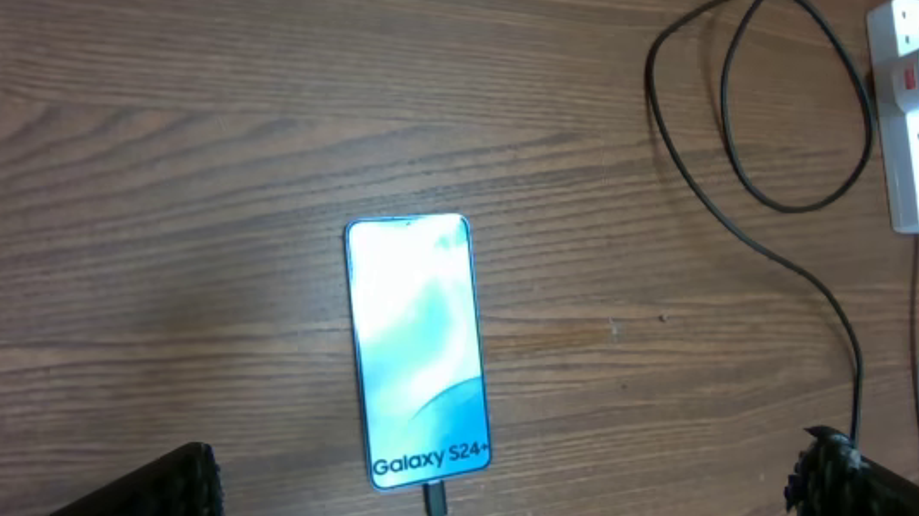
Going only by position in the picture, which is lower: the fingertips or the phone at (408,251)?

the fingertips

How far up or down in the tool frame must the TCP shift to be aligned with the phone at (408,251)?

6 centimeters down

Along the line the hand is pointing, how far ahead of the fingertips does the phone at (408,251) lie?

24 centimeters

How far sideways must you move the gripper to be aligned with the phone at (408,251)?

5 centimeters to the left

